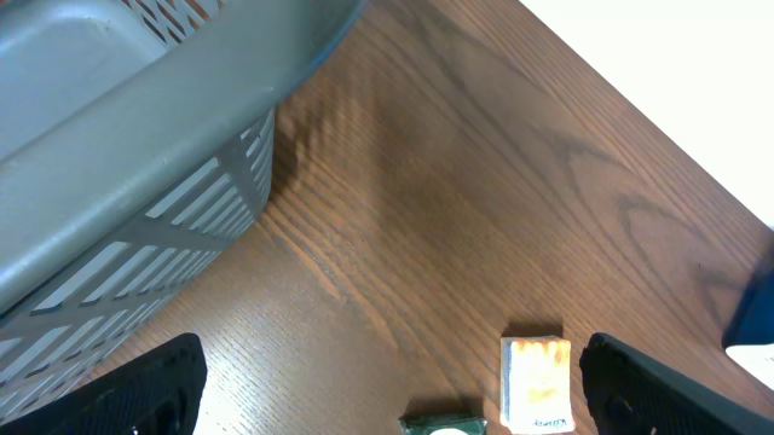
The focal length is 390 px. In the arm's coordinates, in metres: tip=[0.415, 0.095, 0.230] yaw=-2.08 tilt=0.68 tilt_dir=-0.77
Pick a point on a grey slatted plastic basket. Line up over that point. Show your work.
Grey slatted plastic basket: at (138, 114)
Spot straight below the gripper: (328, 313)
Offset right in the image ≈ -0.056 m
Offset up in the image ≈ 0.051 m
Image right, in the arm's axes = (cos(yaw), sin(yaw)) = (cos(-2.08), sin(-2.08)) = (-0.487, -0.873)
Image up, in the arm's axes = (-sin(yaw), cos(yaw)) = (0.873, -0.487)
Move = offset right · image right + offset up · image up = -0.056 · (-0.487, -0.873) + 0.051 · (0.873, -0.487) = (0.072, 0.024) m
Target = tip + move = (0.415, 0.095) + (0.072, 0.024) = (0.487, 0.119) m
Distance to move = √(0.072² + 0.024²) = 0.076 m
Lined up before the move (within 0.02 m)? 0.076 ≥ 0.02, so no
